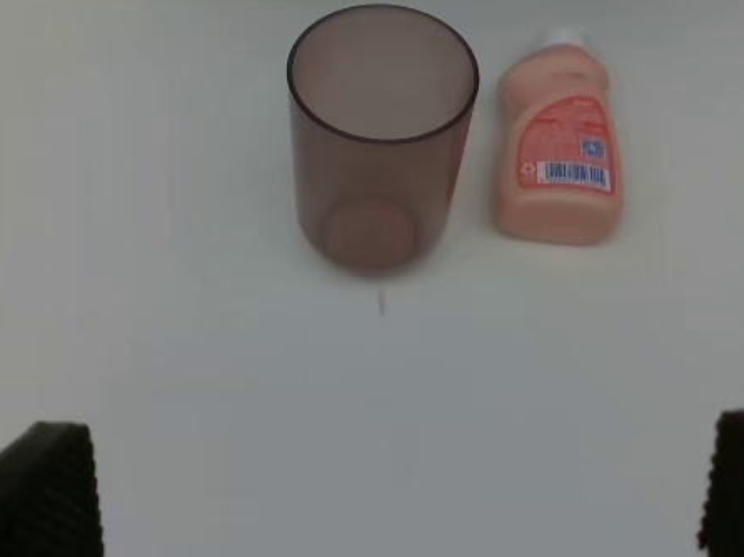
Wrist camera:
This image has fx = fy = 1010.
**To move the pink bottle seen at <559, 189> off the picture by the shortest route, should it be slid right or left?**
right

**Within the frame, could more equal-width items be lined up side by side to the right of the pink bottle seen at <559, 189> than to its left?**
no

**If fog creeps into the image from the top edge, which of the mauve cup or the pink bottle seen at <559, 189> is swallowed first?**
the mauve cup

